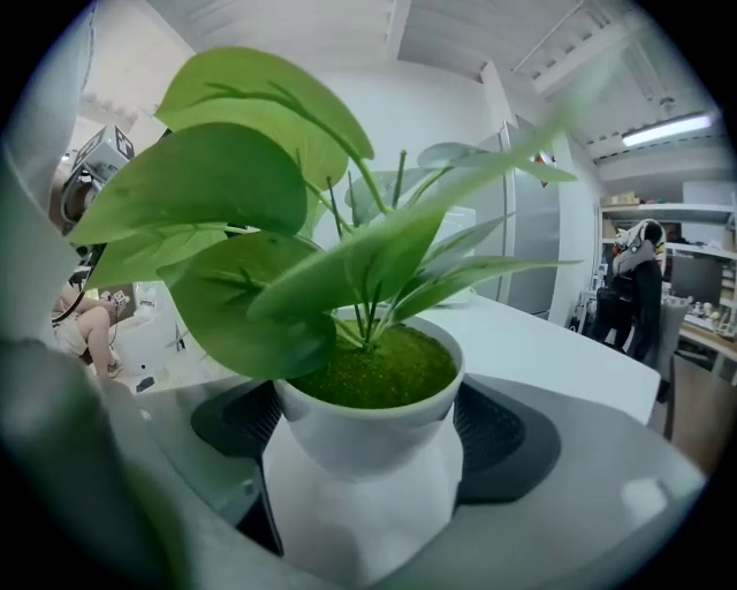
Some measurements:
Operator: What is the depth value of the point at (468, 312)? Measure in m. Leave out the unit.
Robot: 0.389
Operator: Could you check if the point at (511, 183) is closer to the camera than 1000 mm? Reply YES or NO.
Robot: YES
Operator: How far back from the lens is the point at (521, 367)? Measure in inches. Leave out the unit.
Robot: 6.9
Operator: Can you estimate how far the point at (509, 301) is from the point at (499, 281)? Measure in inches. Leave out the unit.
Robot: 3.5
